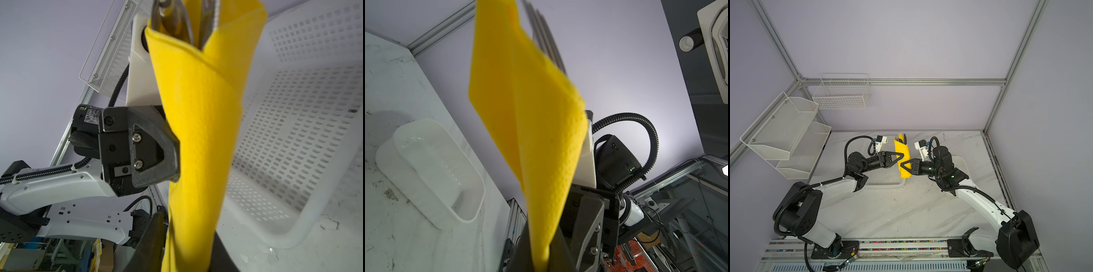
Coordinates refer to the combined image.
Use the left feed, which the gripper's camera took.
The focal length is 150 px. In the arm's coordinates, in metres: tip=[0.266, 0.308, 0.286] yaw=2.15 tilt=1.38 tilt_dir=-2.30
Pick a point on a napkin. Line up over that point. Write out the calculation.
Napkin: pixel (203, 117)
Where the gripper would land: (329, 258)
Offset right in the image ≈ 0.058 m (measured in the arm's xy plane; from this camera angle, the point appears left of the landing spot)
Offset up in the image ≈ 0.012 m
Image right, in the arm's axes = (cos(yaw), sin(yaw)) = (cos(2.15), sin(2.15)) = (-0.547, 0.837)
Image up, in the arm's axes = (-sin(yaw), cos(yaw)) = (-0.837, -0.547)
Move = offset right × image right + offset up × image up = 0.058 × (-0.547, 0.837) + 0.012 × (-0.837, -0.547) = (-0.042, 0.042) m
Goal = tip + move = (0.266, 0.308) + (-0.042, 0.042) = (0.224, 0.350) m
Distance to move = √((-0.042)² + 0.042²) = 0.059 m
Lined up already (within 0.02 m)? 0.059 ≥ 0.02, so no
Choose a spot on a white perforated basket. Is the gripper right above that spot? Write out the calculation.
White perforated basket: pixel (304, 141)
Where the gripper would land: (329, 258)
Offset right in the image ≈ 0.057 m (measured in the arm's xy plane; from this camera angle, the point appears left of the landing spot)
Offset up in the image ≈ 0.157 m
Image right, in the arm's axes = (cos(yaw), sin(yaw)) = (cos(2.15), sin(2.15)) = (-0.547, 0.837)
Image up, in the arm's axes = (-sin(yaw), cos(yaw)) = (-0.837, -0.547)
Move = offset right × image right + offset up × image up = 0.057 × (-0.547, 0.837) + 0.157 × (-0.837, -0.547) = (-0.163, -0.038) m
Goal = tip + move = (0.266, 0.308) + (-0.163, -0.038) = (0.103, 0.270) m
Distance to move = √((-0.163)² + (-0.038)²) = 0.167 m
Lined up (within 0.02 m)? 0.167 ≥ 0.02, so no
